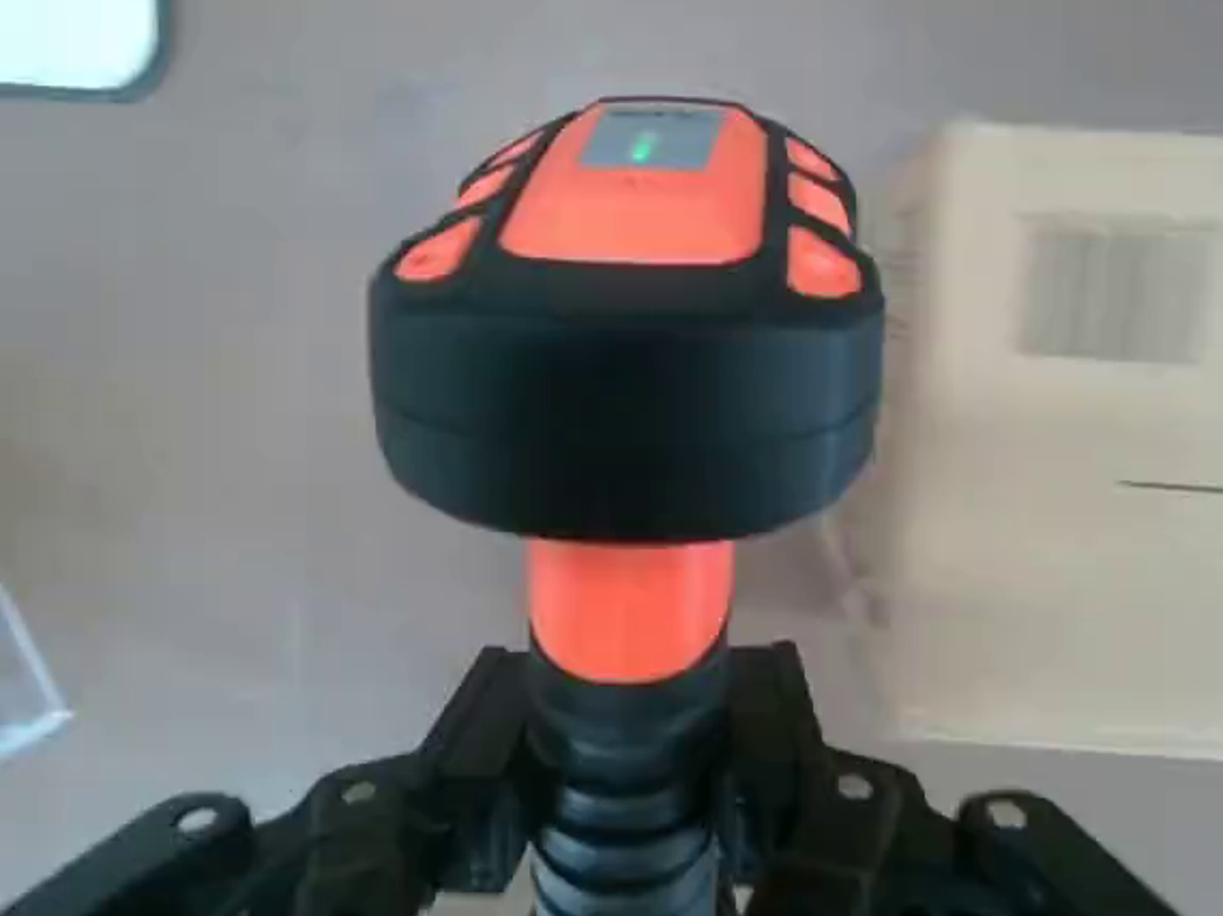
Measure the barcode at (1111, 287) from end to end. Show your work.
Actual size ≈ 5.4 cm
Edge pixels: (1027, 282), (1207, 293)
Size in pixels = √((1207 - 1027)² + (293 - 282)²) = 180 px
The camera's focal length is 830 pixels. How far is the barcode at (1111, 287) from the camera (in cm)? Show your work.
Distance from the camera = focal length · actual size / size in pixels = 830 · 5.4 / 180 = 24.9 cm
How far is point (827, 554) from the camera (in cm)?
50.2
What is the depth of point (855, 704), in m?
0.520
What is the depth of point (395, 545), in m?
0.515
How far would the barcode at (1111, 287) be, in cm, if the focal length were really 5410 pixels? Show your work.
Distance from the camera = focal length · actual size / size in pixels = 5410 · 5.4 / 180 = 162.3 cm
